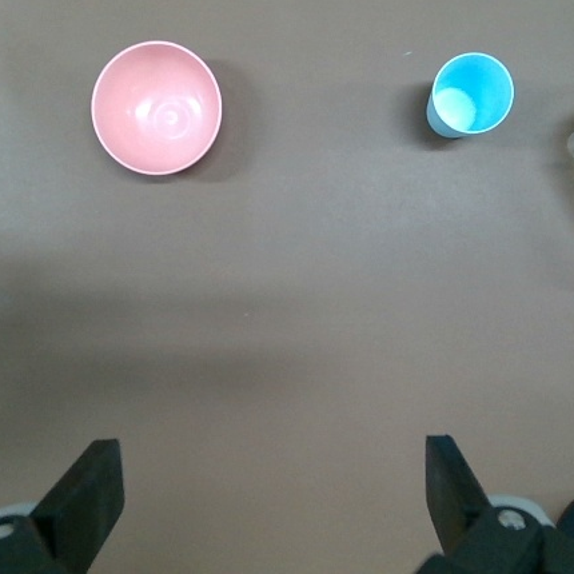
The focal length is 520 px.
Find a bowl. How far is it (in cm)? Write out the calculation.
Position in the image: (156, 94)
Edges: (156, 42), (156, 174)
Span in pixels = 174 − 42 = 132 px
Real span ≈ 13.5 cm
Depth = focal length × real span ÷ span in pixels = 520 × 13.5 ÷ 132 = 53.2 cm
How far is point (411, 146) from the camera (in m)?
0.569
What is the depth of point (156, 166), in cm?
54.8
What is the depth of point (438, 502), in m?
0.133
